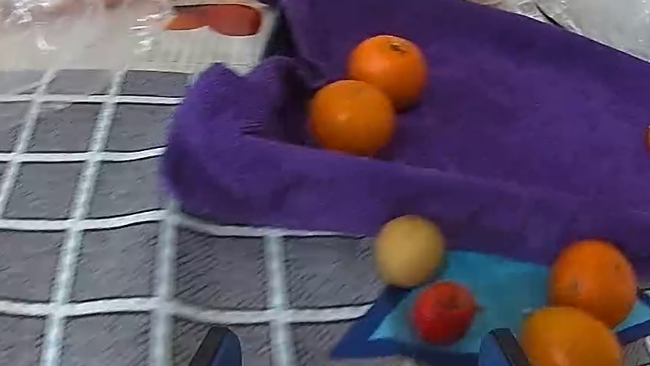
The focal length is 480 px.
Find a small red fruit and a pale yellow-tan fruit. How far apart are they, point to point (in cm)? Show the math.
Small red fruit: at (443, 311), depth ≈ 16.2 cm
Pale yellow-tan fruit: at (408, 249), depth ≈ 17.2 cm
Offset across the image ≈ 2.4 cm
Depth offset = 17.2 − 16.2 = 1.0 cm
Distance = √(offset across the image² + depth offset²) = √(2.4² + 1.0²) = 2.6 cm
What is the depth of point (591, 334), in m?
0.154
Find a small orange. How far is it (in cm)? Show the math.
Position in the image: (349, 112)
Opposite edges: (308, 108), (394, 125)
Size in the image = √((394 − 308)² + (125 − 108)²) = 88 px
Physical size ≈ 4.0 cm
Distance from the camera = focal length × physical size / size in the image = 480 × 4.0 / 88 = 21.8 cm
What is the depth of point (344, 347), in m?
0.160
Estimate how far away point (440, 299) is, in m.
0.164
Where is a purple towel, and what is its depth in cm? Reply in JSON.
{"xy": [524, 151], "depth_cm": 25.6}
